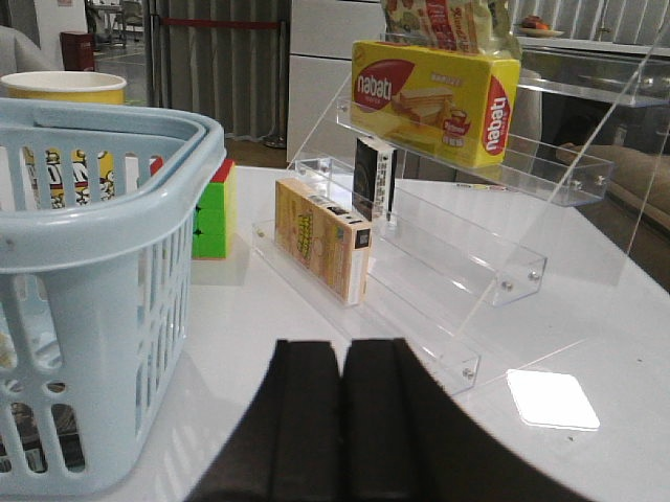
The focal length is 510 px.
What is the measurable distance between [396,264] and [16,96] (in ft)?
1.405

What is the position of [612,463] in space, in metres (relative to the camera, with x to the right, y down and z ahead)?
(0.189, 0.151, 0.348)

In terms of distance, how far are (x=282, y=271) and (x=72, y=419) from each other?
0.305 m

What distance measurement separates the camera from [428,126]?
0.487 metres

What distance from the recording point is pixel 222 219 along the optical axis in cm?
55.7

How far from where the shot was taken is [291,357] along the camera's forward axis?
106 millimetres

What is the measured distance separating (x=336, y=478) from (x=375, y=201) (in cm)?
43.6

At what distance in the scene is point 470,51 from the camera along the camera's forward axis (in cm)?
48.6

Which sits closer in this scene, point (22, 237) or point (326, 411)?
point (326, 411)

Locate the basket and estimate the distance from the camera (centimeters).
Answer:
(95, 263), 21.3 centimeters

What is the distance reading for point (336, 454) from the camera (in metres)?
0.079

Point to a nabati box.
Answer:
[434, 88]

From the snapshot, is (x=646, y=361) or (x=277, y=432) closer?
(x=277, y=432)

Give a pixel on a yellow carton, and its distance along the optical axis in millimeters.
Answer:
[319, 238], 512 millimeters

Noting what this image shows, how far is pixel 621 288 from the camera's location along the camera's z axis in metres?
0.588

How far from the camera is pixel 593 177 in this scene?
0.395 metres

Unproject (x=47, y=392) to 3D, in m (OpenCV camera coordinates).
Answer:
(-0.135, 0.073, 0.248)

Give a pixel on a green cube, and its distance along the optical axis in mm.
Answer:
(210, 220), 556 mm

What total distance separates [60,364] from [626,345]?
46.6 cm

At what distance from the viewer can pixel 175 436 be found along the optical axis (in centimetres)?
34.2
